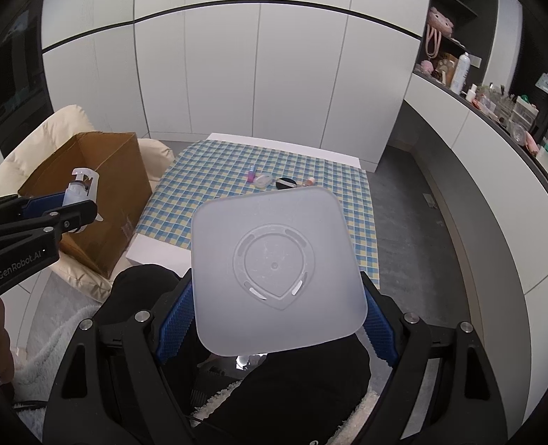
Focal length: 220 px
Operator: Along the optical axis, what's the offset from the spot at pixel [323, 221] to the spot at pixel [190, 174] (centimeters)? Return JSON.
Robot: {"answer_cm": 47.2}
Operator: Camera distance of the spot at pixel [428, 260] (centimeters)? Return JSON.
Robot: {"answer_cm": 99.8}
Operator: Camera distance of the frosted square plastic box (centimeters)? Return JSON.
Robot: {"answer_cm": 9.7}
